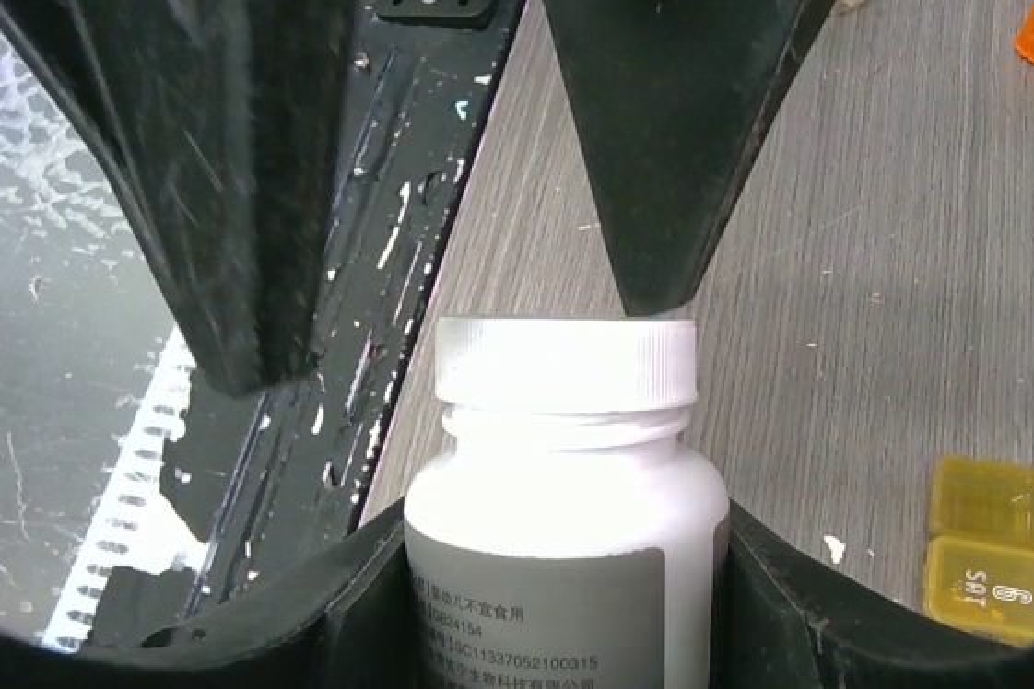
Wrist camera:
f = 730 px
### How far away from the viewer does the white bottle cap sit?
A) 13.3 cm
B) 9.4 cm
B

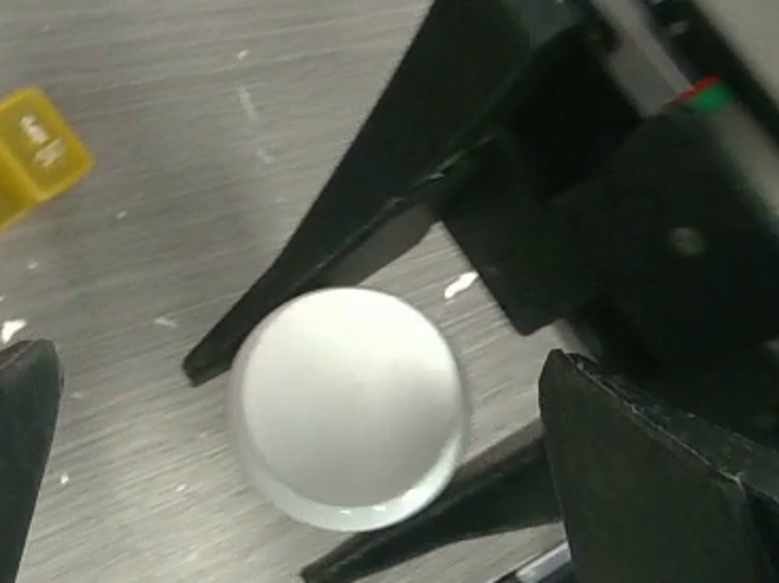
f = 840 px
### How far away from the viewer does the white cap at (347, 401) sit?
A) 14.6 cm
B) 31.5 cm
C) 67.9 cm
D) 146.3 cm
A

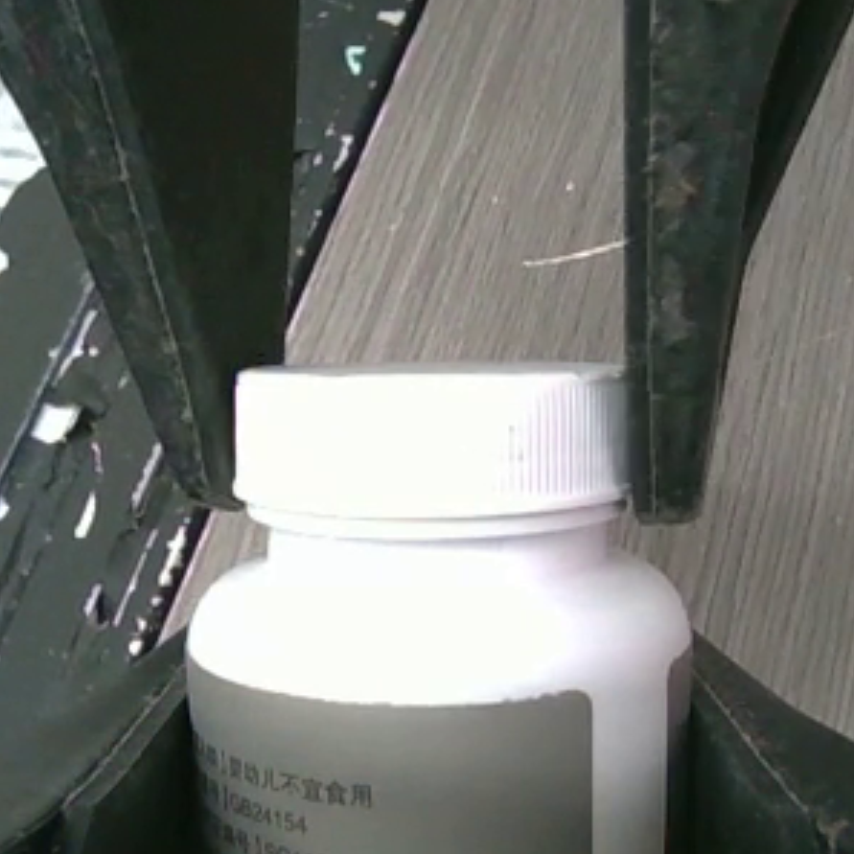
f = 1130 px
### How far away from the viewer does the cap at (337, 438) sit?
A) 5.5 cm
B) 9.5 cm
B

